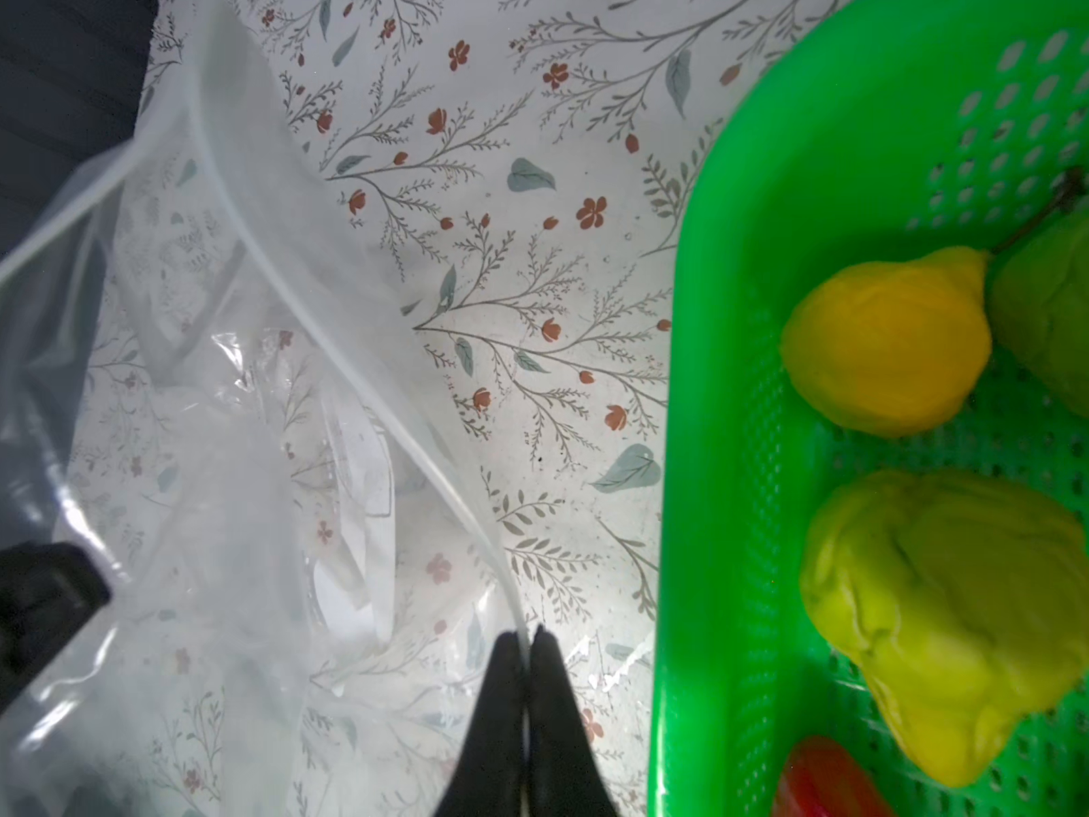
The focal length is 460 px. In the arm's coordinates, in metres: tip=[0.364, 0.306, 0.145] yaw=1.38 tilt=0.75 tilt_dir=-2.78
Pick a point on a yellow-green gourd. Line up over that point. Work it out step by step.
Yellow-green gourd: at (945, 594)
Going straight down, the gripper lands at: (523, 659)
Error right in the image: about 0.087 m
Error up in the image: about 0.008 m
Image right, in the arm's axes = (cos(yaw), sin(yaw)) = (cos(1.38), sin(1.38)) = (0.190, 0.982)
Image up, in the arm's axes = (-sin(yaw), cos(yaw)) = (-0.982, 0.190)
Move = error right * image right + error up * image up = 0.087 * (0.190, 0.982) + 0.008 * (-0.982, 0.190) = (0.009, 0.087) m
Goal = tip + move = (0.364, 0.306) + (0.009, 0.087) = (0.373, 0.393) m
Length of the move = sqrt(0.009^2 + 0.087^2) = 0.087 m
Lined up before moving (within 0.02 m)? 0.087 >= 0.02, so no
